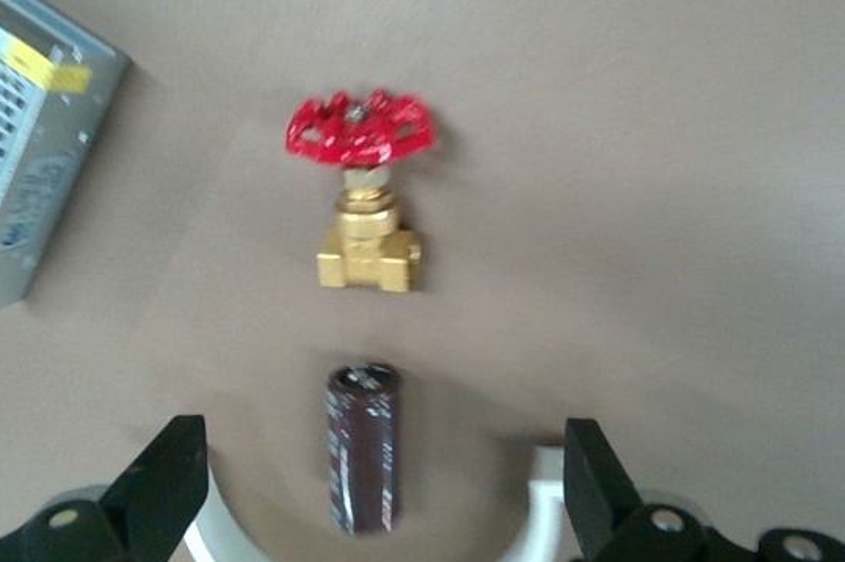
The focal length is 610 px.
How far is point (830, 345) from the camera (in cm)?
22.3
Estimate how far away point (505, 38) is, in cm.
22.4
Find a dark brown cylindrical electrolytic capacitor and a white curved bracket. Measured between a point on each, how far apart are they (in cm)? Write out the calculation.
Dark brown cylindrical electrolytic capacitor: pixel (364, 393), depth ≈ 23.6 cm
White curved bracket: pixel (228, 558), depth ≈ 26.9 cm
Offset in the image plane ≈ 10.5 cm
Depth offset = 26.9 - 23.6 = 3.3 cm
Distance = sqrt(offset in the image plane^2 + depth offset^2) = sqrt(10.5^2 + 3.3^2) = 11.0 cm
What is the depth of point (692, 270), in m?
0.227
